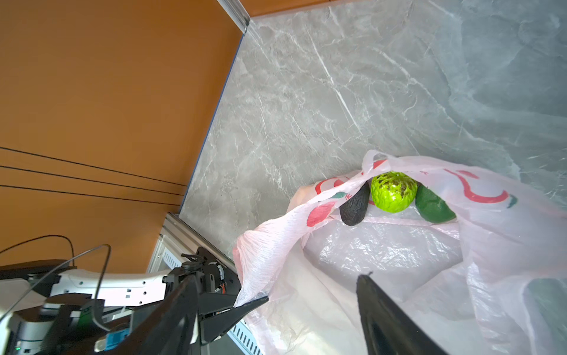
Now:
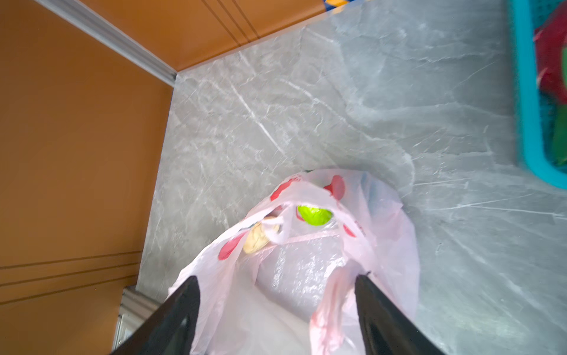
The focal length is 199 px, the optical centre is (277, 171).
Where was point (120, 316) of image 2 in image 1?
[161, 235]
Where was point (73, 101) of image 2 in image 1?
[156, 23]
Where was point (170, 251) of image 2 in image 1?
[217, 193]
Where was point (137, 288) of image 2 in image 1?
[180, 217]
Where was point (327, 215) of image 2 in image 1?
[404, 205]
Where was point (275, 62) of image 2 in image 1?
[372, 27]
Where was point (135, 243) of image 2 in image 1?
[182, 177]
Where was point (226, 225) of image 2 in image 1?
[279, 185]
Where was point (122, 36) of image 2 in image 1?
out of view
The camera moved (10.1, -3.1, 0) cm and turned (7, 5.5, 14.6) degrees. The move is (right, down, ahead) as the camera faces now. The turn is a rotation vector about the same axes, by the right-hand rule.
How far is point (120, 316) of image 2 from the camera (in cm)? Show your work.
Match in image 1: (161, 235)
Lens distortion: small, but non-square pixels can throw off triangulation
Depth ≈ 63.3 cm
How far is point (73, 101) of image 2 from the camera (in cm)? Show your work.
Match in image 1: (156, 23)
Lens distortion: small, but non-square pixels can throw off triangulation
Depth ≈ 55.3 cm
